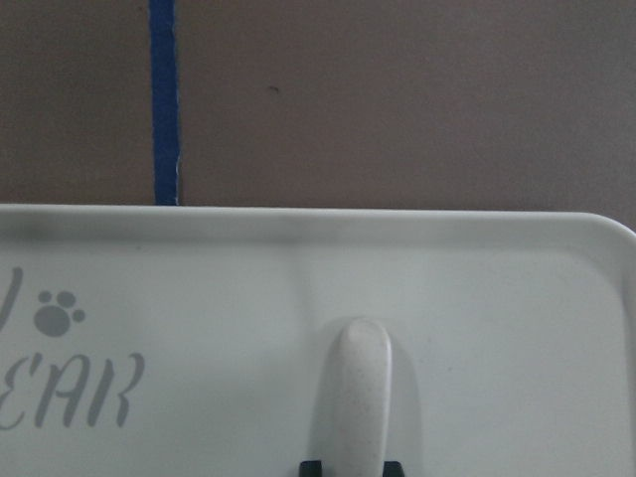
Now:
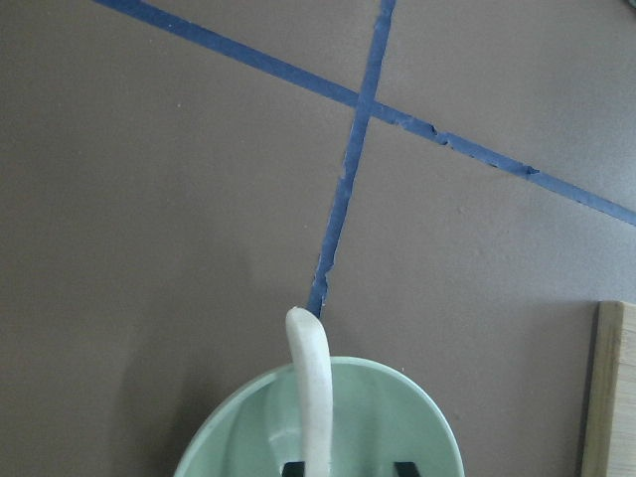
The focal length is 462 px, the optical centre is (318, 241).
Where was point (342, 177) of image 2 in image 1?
out of view
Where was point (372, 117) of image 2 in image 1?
out of view
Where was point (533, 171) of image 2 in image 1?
out of view
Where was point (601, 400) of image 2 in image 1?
out of view
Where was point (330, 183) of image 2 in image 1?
out of view
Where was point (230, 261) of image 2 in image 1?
out of view
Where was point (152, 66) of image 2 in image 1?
out of view
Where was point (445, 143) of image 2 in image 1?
out of view
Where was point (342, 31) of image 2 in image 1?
out of view
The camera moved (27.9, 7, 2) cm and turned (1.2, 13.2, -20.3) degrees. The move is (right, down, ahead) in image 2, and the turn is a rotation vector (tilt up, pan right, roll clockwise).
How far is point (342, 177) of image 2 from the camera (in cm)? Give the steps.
Same point in image 1: out of view, so can't triangulate
Depth ≈ 26.6 cm
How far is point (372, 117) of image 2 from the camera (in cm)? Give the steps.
Same point in image 1: out of view, so can't triangulate
Depth ≈ 27.6 cm
